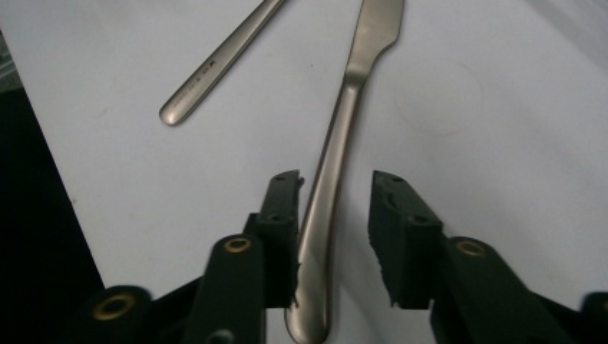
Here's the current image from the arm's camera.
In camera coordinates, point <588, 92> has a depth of 132 millimetres.
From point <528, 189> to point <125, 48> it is 204 millimetres.
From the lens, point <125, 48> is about 167 millimetres away.
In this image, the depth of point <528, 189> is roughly 123 millimetres.
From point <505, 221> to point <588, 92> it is 69 millimetres.
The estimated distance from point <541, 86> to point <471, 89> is 29 millimetres.
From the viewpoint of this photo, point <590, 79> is 133 millimetres away.
